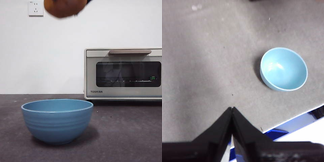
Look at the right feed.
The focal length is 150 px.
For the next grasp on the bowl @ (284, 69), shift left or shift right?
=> Should be right.
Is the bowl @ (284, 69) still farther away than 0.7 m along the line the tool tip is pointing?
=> No.
